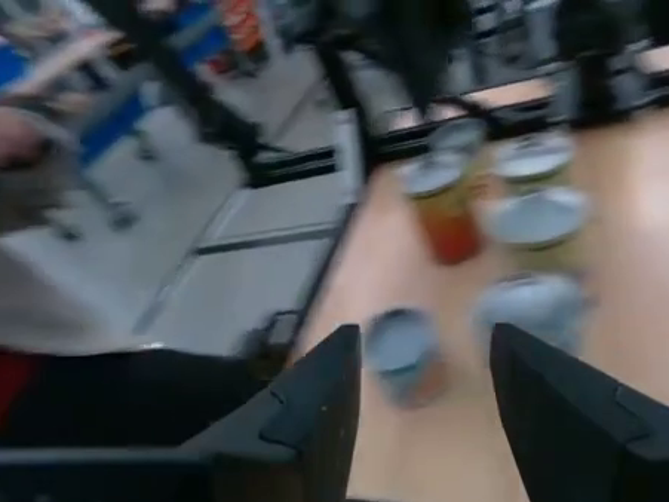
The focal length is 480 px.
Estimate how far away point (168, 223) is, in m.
2.980
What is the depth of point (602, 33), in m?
0.608
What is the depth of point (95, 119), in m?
3.140
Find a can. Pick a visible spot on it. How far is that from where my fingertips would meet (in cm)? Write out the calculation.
Where the fingertips would meet: at (436, 348), depth ≈ 10.9 cm
Can: at (433, 175), depth ≈ 45.8 cm
Forward = object depth - fingertip depth = 45.8 - 10.9 = 34.9 cm
Right of the fingertips ≈ 3.2 cm
Down from the fingertips ≈ -10.5 cm
Distance = √(forward² + right² + down²) = √(34.9² + 3.2² + (-10.5)²) = 36.6 cm
